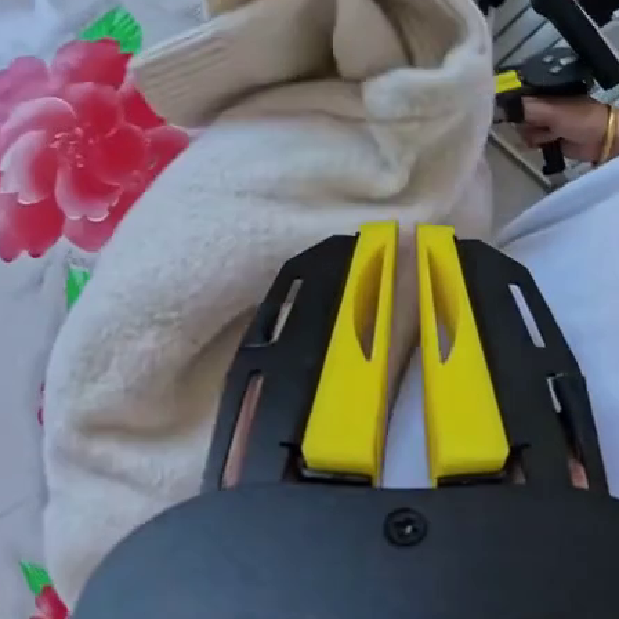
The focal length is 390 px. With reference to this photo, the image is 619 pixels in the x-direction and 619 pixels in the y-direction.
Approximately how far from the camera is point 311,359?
0.08 m

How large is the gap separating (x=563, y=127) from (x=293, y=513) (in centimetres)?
35.3

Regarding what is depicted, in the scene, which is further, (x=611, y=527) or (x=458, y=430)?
(x=458, y=430)

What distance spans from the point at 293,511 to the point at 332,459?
0.01m

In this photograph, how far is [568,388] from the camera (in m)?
0.07

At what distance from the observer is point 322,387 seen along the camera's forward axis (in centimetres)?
7.9

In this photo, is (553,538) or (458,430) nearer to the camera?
(553,538)

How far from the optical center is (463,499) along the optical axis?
53mm

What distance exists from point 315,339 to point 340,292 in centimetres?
1.5

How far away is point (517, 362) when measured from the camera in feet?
0.24

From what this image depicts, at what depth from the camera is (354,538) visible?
5.3 centimetres

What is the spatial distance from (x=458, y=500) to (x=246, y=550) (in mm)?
32

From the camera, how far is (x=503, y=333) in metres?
0.08

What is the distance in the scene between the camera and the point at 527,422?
0.213 feet

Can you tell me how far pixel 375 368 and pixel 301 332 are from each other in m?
0.02

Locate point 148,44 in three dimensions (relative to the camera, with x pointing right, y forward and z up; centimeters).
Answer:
(-16.9, 30.4, 23.3)

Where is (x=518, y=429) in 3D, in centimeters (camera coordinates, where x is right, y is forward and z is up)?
(3.7, 6.4, -2.4)

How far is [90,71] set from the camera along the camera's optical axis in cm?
27.9

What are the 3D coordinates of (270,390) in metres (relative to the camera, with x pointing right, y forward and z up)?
(-0.008, 0.080, -0.016)
